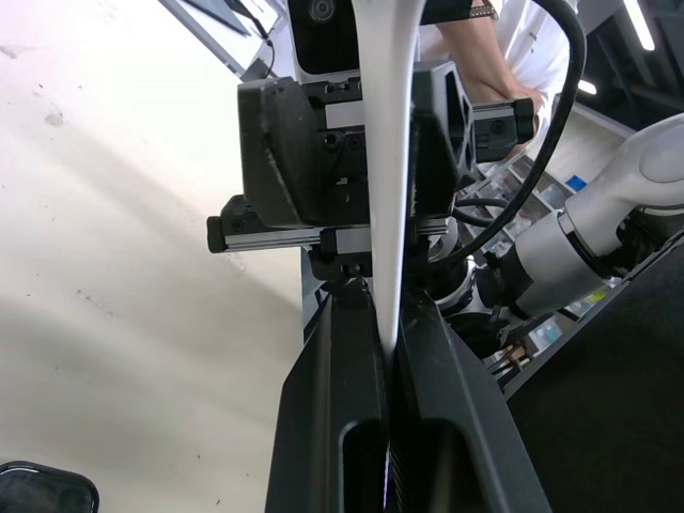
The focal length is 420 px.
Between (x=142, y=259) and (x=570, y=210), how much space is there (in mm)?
280

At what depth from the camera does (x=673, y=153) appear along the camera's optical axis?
0.236 meters

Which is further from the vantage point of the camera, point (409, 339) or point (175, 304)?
point (175, 304)

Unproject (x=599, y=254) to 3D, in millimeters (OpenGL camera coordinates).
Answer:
(173, -1, -274)

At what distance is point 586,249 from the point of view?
0.278m

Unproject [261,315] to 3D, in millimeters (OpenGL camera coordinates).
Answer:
(-53, -42, -284)

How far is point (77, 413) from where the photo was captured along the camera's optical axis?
0.154 metres

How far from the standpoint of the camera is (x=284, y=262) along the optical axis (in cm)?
35.4

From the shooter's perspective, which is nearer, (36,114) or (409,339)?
(409,339)

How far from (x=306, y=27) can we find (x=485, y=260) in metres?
0.241

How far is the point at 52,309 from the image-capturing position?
173 millimetres

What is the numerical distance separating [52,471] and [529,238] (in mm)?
305

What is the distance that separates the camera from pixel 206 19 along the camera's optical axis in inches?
28.34

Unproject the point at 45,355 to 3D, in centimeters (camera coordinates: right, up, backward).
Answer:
(-11.3, -3.9, -15.8)

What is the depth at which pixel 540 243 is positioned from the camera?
300 mm

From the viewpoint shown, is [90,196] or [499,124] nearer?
[499,124]

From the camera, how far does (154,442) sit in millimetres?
170

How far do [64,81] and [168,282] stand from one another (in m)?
0.164

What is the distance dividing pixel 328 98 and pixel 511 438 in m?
0.113

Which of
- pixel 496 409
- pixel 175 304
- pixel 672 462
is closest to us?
pixel 496 409

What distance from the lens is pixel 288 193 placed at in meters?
0.083

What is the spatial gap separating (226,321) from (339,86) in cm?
16.3

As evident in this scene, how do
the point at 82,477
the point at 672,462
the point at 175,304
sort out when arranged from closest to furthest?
the point at 82,477 → the point at 672,462 → the point at 175,304
